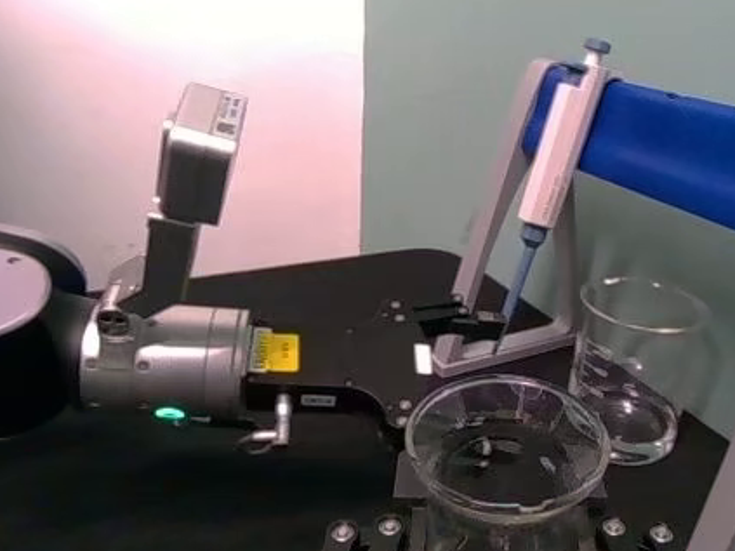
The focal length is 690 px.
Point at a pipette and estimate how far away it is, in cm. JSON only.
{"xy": [570, 110], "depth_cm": 47.9}
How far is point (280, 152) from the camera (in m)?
1.02
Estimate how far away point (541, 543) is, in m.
0.15
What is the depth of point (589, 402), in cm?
50.0
